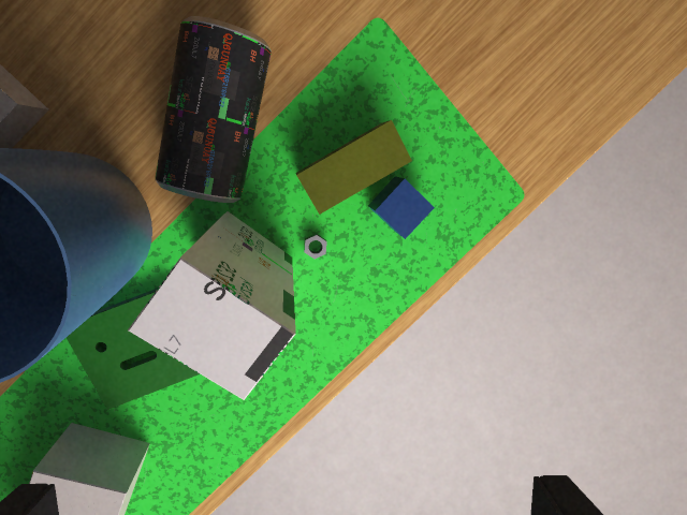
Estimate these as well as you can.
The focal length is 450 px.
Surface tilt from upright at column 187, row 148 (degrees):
76
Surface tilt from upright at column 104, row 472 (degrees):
0
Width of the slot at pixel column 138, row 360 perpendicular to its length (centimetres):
0.9
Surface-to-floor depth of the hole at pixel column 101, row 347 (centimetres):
1.0
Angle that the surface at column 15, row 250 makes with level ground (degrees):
1
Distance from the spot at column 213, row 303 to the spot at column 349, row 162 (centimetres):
17.9
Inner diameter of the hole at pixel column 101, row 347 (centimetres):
1.0
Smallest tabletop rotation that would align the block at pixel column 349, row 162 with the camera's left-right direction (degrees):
29
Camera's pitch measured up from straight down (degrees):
15
